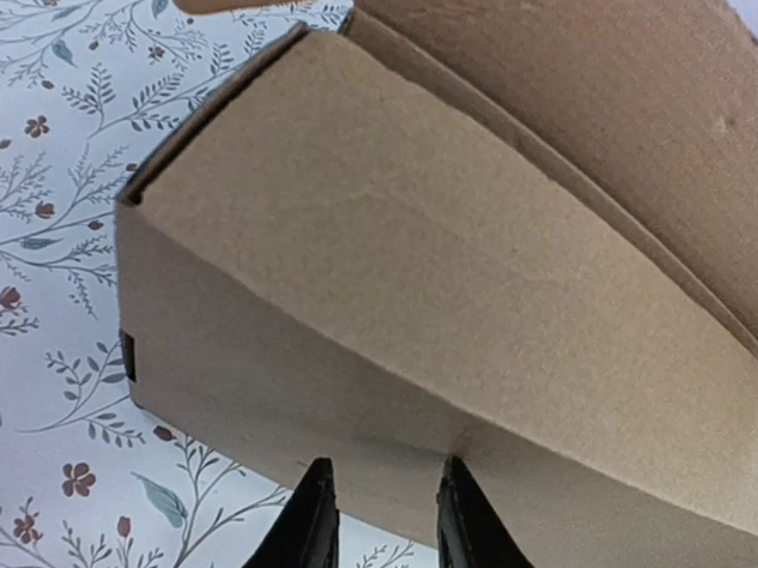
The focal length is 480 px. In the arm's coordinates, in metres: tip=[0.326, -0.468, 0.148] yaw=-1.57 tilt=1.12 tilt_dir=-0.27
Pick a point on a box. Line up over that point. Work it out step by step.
Box: at (514, 226)
Spot straight below the gripper: (240, 499)
Gap right in the picture ≈ 0.006 m
Gap up in the picture ≈ 0.044 m
Picture right, in the arm's axes = (cos(yaw), sin(yaw)) = (cos(-1.57), sin(-1.57)) = (0.001, -1.000)
Picture up, in the arm's axes = (-sin(yaw), cos(yaw)) = (1.000, 0.001)
Move = gap right * picture right + gap up * picture up = 0.006 * (0.001, -1.000) + 0.044 * (1.000, 0.001) = (0.044, -0.006) m
Goal = tip + move = (0.326, -0.468) + (0.044, -0.006) = (0.370, -0.474) m
Length of the move = sqrt(0.044^2 + (-0.006)^2) = 0.044 m
Lined up already (within 0.02 m)? 0.044 >= 0.02, so no
